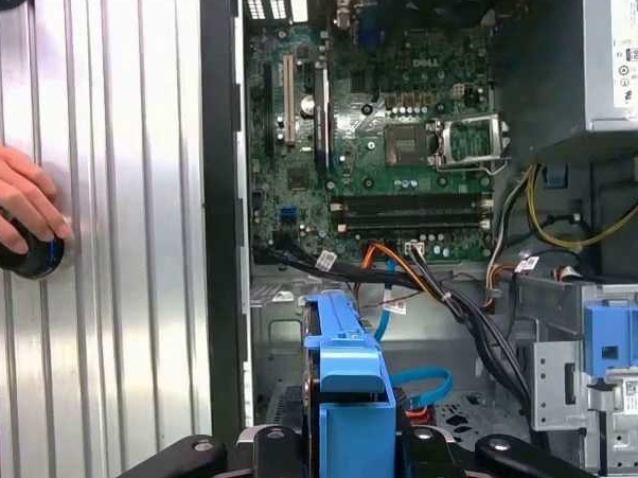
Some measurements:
1. distance camera the spot at pixel (67,365)
Round it.
About 0.45 m from the camera.
2. For this image, determine the depth of the spot at pixel (537,37). Round it.
Approximately 0.35 m.
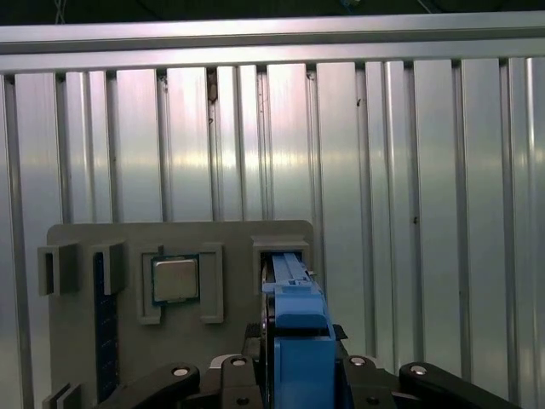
3. distance camera the spot at pixel (473,187)
Round it.
About 0.28 m from the camera.
4. For this image, determine the depth of the spot at pixel (475,55). Round it.
Approximately 0.28 m.
